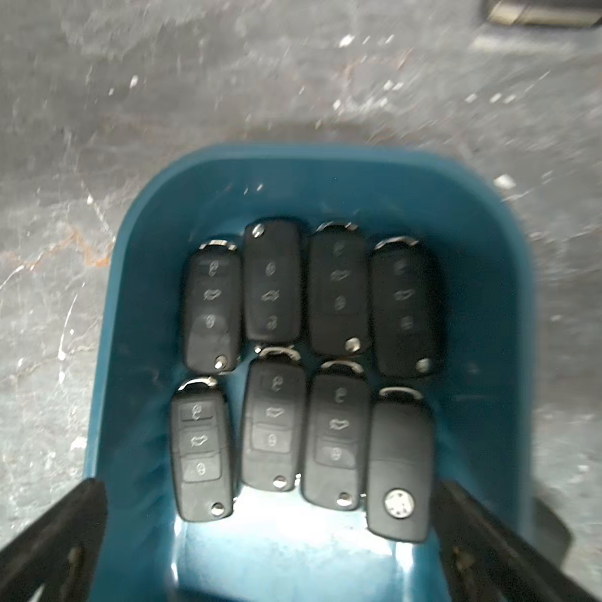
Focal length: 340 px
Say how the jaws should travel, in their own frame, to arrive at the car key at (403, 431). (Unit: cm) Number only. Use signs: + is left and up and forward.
(-6.3, -4.1, +6.1)

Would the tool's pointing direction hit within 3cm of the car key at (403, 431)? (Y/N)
N.

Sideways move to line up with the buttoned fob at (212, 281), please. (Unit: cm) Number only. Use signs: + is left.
+3.4

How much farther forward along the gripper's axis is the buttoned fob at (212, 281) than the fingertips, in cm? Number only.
10.5

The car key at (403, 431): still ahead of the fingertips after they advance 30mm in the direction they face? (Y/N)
Y.

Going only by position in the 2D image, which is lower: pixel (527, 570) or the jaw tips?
Pixel (527, 570).

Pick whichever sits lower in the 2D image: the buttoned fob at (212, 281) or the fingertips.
The fingertips.

